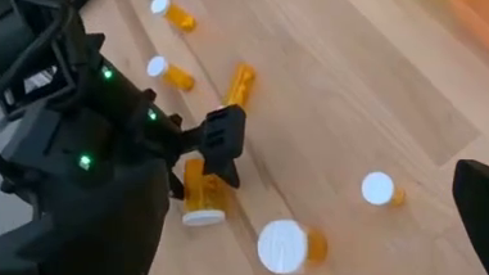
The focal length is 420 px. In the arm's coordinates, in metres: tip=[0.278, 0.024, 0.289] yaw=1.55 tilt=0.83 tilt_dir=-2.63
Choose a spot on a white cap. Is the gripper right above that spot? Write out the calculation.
White cap: at (284, 237)
Where the gripper would land: (450, 224)
Offset right in the image ~ -0.126 m
Offset up in the image ~ -0.011 m
Image right, in the arm's axes = (cos(yaw), sin(yaw)) = (cos(1.55), sin(1.55)) = (0.021, 1.000)
Image up, in the arm's axes = (-sin(yaw), cos(yaw)) = (-1.000, 0.021)
Move = offset right * image right + offset up * image up = -0.126 * (0.021, 1.000) + (-0.011) * (-1.000, 0.021) = (0.008, -0.126) m
New position = tip + move = (0.278, 0.024) + (0.008, -0.126) = (0.286, -0.102) m
Length of the move = sqrt(0.008**2 + (-0.126)**2) = 0.126 m
Lined up (within 0.02 m)? 0.126 >= 0.02, so no
